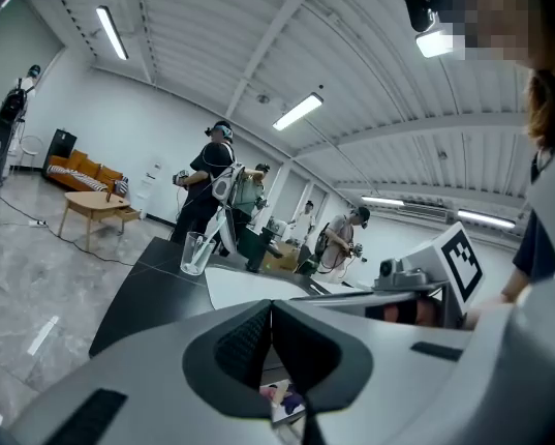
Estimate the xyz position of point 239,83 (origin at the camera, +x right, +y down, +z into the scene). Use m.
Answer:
(-0.553, -2.163, 1.907)

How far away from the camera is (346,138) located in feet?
8.172

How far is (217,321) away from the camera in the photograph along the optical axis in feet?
0.235

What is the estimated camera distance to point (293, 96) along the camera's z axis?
2085 millimetres

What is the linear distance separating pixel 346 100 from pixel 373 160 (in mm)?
1516

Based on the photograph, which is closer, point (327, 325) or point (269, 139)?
point (327, 325)

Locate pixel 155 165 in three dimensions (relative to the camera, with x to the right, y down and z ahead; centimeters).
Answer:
(-244.0, -118.1, 252.9)

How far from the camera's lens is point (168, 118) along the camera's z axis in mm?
2541

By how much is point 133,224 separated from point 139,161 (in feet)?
4.523

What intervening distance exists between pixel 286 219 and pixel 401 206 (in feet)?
10.564

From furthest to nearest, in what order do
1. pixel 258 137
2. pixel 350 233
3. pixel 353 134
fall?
pixel 258 137
pixel 353 134
pixel 350 233

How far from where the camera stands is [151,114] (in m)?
2.320

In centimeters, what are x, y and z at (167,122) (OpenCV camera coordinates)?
(-229.7, -216.1, 255.0)

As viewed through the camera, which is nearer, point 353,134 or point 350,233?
point 350,233

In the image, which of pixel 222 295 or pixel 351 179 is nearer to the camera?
pixel 222 295

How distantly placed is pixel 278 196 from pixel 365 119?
271.9 cm

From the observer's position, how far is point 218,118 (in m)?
3.094

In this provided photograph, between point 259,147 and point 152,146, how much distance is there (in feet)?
8.149

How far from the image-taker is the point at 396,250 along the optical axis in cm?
396.3

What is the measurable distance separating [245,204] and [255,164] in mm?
1959

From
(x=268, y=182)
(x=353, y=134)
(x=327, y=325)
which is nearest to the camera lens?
(x=327, y=325)

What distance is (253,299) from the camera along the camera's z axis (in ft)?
1.324

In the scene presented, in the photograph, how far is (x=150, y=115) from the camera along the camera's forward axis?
2.315m
